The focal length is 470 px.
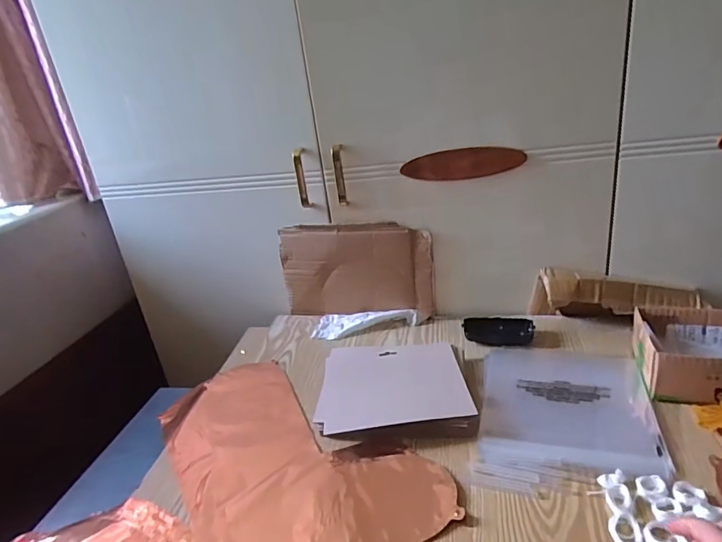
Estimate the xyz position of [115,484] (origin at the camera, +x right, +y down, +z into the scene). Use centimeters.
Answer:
(-34.6, 30.0, 66.6)

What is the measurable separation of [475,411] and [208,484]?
0.346 meters

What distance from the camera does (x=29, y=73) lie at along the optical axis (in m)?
1.088

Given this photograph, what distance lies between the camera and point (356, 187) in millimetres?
809

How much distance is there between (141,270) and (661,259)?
3.432 ft

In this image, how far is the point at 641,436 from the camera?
0.647 meters

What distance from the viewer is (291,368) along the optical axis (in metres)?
0.781

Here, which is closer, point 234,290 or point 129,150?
point 129,150

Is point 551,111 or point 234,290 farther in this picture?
point 234,290

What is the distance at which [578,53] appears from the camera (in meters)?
0.696

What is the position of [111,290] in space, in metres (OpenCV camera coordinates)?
(-0.675, 0.053, 1.277)

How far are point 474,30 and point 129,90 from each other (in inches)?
30.80

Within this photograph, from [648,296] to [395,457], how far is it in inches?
19.54

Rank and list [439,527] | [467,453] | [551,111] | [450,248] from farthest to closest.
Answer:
[450,248] > [551,111] > [467,453] > [439,527]

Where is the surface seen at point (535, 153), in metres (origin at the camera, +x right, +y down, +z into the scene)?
(0.278, -0.188, 0.753)

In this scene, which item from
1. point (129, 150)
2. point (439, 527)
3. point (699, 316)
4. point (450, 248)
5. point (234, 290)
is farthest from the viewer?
point (234, 290)

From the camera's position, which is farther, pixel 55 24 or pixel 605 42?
pixel 55 24

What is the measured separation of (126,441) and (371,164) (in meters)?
0.578

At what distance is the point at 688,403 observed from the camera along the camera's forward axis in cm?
60.6

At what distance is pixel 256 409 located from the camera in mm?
705

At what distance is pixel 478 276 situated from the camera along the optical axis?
2.802ft

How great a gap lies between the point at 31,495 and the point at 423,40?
1093 millimetres

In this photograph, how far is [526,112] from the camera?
29.67 inches
